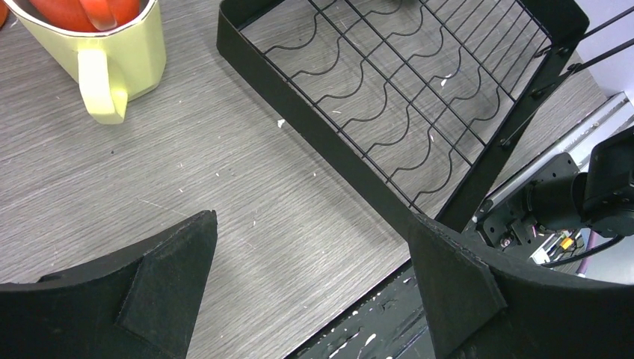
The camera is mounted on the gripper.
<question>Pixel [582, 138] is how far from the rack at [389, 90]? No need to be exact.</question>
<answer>0.33 meters</answer>
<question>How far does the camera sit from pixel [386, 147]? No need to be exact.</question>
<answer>0.36 meters</answer>
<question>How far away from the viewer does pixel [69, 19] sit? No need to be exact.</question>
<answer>0.18 meters</answer>
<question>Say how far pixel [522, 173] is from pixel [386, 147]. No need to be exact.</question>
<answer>0.20 meters</answer>
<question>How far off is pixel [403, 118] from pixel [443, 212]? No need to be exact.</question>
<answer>0.12 meters</answer>
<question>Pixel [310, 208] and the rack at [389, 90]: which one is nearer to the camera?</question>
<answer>pixel [310, 208]</answer>
